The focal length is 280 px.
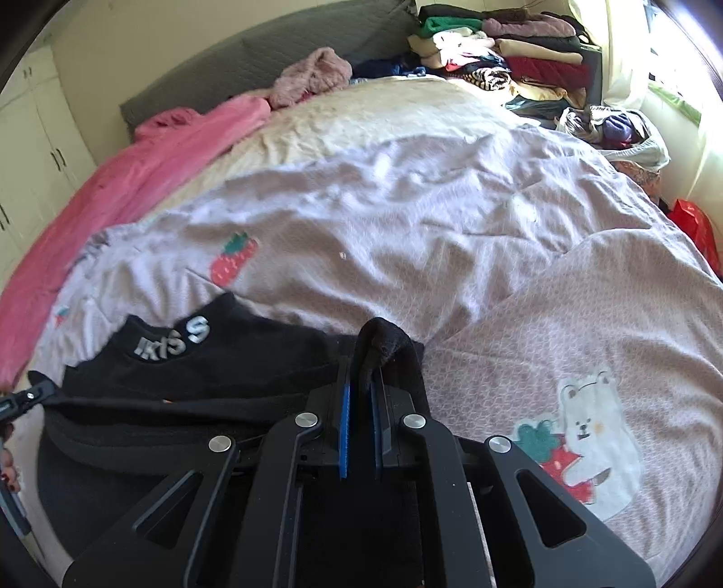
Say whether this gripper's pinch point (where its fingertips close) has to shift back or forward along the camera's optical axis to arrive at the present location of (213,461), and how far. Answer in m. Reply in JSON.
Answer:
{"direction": "back", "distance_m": 0.075}

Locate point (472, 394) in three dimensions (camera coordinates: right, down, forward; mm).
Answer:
(59, 50, 130)

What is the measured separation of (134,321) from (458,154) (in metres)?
0.414

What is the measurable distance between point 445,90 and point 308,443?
3.181 feet

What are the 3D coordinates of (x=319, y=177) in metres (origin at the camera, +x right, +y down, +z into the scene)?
(-0.048, -0.145, 0.313)

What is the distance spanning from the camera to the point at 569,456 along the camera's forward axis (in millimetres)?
94

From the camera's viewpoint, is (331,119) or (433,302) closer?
(433,302)

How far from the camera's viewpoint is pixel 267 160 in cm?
49.3

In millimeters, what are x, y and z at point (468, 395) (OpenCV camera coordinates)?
(57, 51, 130)

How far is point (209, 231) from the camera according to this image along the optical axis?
0.950 ft

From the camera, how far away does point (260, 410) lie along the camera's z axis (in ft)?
0.436

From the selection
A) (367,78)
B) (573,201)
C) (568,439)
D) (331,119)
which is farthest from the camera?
(367,78)

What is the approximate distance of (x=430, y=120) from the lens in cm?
47.9

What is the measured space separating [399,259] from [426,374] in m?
0.084

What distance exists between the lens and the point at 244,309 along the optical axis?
19.4 centimetres

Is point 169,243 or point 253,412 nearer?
point 253,412

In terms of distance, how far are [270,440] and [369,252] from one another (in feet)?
0.504

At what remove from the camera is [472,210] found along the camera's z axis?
0.723 feet

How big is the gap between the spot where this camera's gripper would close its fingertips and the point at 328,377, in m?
0.020

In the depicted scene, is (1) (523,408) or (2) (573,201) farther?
(2) (573,201)

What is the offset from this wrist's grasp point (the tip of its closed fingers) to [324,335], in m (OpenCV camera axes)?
(-0.023, -0.013, 0.038)

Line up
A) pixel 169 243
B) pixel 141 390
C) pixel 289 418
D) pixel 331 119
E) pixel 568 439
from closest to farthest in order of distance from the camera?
pixel 289 418, pixel 568 439, pixel 141 390, pixel 169 243, pixel 331 119

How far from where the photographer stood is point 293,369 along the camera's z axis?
0.498 feet

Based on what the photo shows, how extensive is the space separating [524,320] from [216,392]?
19.3cm

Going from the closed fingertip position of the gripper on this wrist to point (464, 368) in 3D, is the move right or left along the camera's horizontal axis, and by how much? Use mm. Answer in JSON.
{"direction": "right", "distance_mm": 56}

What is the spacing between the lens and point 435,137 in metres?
0.329

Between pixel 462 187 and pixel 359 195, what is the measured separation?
0.347 feet
